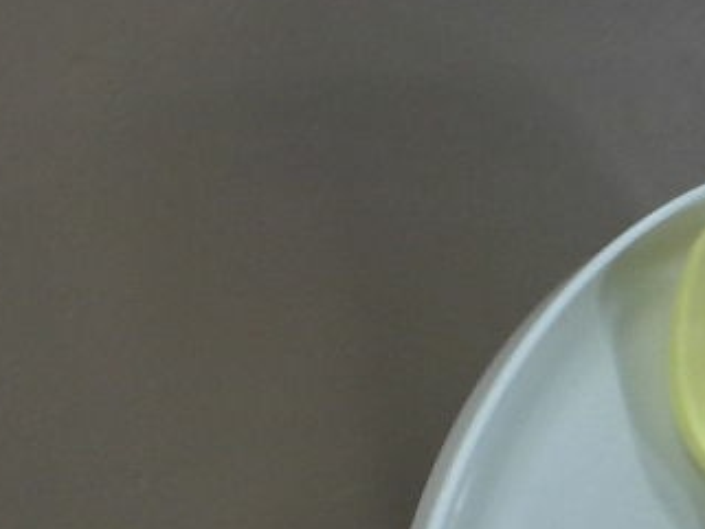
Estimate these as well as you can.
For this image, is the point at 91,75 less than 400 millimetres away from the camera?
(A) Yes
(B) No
(A)
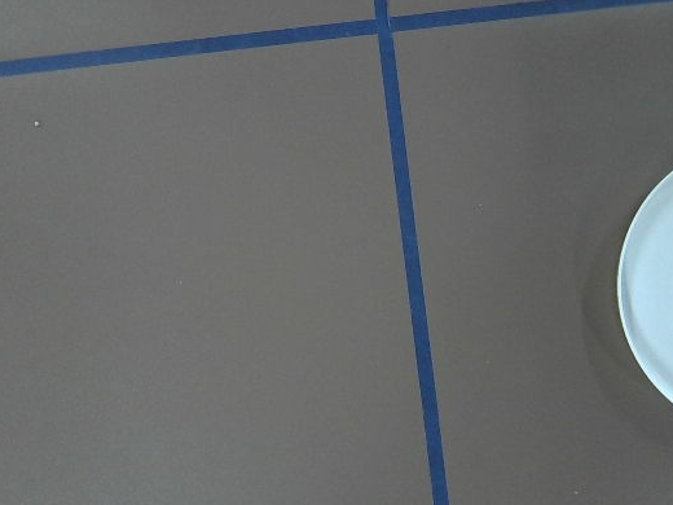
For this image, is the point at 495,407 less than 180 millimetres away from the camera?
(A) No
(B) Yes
(A)
